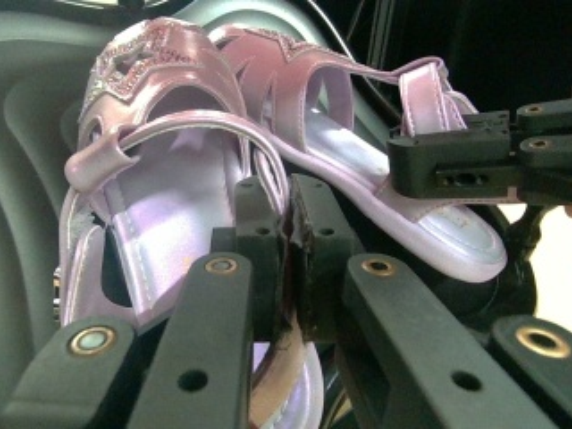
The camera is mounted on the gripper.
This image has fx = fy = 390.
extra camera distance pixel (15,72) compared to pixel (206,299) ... 122mm.
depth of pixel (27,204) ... 162mm.
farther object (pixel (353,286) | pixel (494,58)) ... Pixel (494,58).
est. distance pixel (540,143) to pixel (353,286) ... 92mm.
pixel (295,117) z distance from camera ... 168mm.
